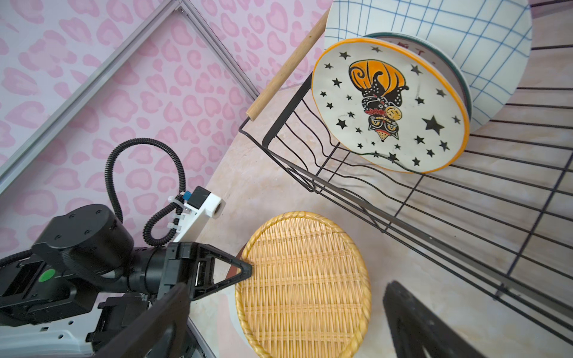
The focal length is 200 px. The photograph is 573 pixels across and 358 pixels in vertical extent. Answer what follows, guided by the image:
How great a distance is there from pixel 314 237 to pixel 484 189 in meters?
0.229

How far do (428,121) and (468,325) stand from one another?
0.704 ft

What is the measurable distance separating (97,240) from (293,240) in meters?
0.228

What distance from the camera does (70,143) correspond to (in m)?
0.540

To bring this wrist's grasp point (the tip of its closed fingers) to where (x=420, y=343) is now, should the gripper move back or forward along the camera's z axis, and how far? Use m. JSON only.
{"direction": "back", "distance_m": 0.029}

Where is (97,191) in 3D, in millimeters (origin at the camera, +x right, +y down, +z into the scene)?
(-549, 32, 589)

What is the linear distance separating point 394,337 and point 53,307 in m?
0.364

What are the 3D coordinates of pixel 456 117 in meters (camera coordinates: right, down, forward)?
(0.173, -0.059, 0.203)

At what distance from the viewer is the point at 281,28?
0.606 m

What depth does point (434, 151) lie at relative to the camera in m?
0.259

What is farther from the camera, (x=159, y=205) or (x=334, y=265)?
(x=159, y=205)

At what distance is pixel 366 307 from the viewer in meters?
0.212

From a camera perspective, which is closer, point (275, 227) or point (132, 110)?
point (275, 227)

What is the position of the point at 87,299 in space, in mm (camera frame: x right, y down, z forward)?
(-252, 142, 256)

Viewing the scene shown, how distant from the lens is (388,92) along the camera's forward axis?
0.250 m

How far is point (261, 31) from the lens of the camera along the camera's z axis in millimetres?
643

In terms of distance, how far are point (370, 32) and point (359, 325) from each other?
1.128 ft

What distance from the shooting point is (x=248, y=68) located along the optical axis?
0.806 meters

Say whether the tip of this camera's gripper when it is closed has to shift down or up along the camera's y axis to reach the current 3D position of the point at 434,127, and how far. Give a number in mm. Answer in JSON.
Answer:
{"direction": "up", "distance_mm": 109}

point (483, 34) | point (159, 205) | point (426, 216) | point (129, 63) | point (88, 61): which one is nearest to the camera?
point (483, 34)

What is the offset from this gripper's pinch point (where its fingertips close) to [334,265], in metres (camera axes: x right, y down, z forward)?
(0.063, 0.050, 0.159)

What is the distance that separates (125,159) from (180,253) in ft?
1.776

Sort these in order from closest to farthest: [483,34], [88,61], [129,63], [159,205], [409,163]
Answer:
1. [483,34]
2. [409,163]
3. [88,61]
4. [129,63]
5. [159,205]

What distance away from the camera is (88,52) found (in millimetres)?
545

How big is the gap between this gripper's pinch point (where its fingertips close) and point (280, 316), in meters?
0.201

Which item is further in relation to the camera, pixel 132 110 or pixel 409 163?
pixel 132 110

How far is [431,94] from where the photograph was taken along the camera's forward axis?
8.17 inches
